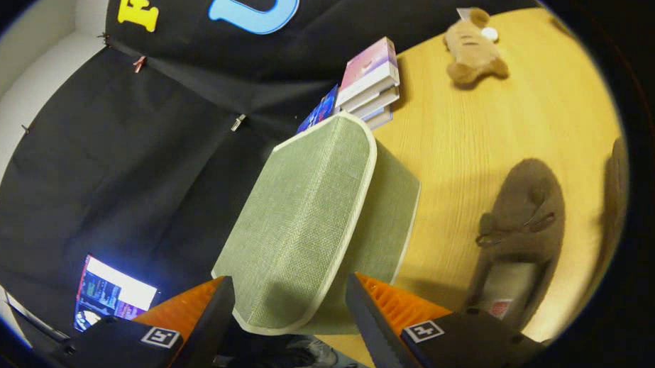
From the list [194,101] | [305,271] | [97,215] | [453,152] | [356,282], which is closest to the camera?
[356,282]

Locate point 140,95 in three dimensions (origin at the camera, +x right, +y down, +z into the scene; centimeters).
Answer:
(-92.5, -53.3, 81.4)

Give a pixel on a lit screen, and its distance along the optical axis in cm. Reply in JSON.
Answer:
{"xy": [113, 293], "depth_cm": 51.9}

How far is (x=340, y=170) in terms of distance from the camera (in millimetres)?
224

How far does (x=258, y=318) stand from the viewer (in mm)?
160

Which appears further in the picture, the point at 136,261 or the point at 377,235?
the point at 136,261

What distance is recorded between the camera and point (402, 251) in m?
0.293

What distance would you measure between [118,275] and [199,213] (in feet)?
1.680

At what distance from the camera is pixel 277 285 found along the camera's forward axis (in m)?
0.173

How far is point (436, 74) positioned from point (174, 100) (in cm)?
113.9

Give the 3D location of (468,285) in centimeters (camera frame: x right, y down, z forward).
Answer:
(16.0, 12.4, 19.9)

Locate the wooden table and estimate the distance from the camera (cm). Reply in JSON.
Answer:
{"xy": [470, 132], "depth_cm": 30.5}

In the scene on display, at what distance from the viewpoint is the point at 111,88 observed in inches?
28.02

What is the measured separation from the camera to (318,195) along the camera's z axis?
0.207m

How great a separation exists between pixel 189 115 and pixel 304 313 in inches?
44.98

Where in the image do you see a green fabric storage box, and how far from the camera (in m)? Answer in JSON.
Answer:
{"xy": [392, 204], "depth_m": 0.280}

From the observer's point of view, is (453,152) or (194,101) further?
(194,101)

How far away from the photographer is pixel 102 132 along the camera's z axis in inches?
27.32

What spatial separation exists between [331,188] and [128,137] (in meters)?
1.112

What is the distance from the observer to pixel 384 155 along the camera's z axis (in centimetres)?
27.5

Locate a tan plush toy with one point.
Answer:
(473, 48)
